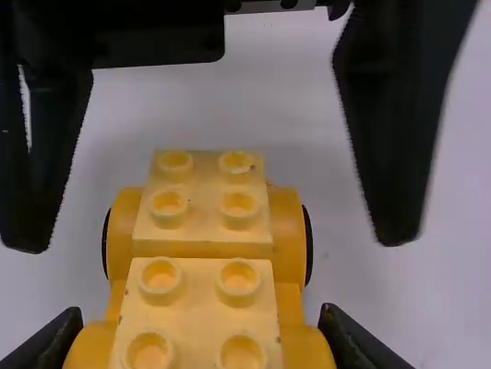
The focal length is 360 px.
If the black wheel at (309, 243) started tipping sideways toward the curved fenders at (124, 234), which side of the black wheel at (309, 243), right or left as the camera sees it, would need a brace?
left
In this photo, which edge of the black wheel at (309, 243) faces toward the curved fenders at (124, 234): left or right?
left
